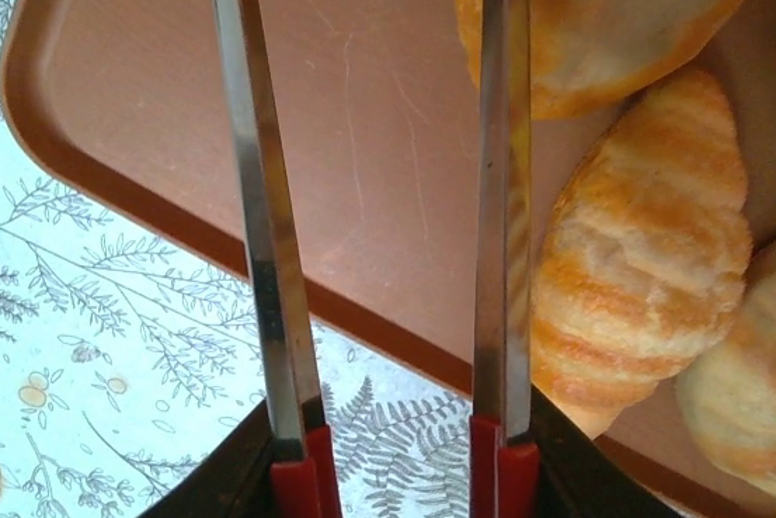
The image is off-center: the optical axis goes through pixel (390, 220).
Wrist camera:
camera frame is x forward, y right, z up. where is the bread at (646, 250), in inches?
Answer: (6.5, 3.1, -0.4)
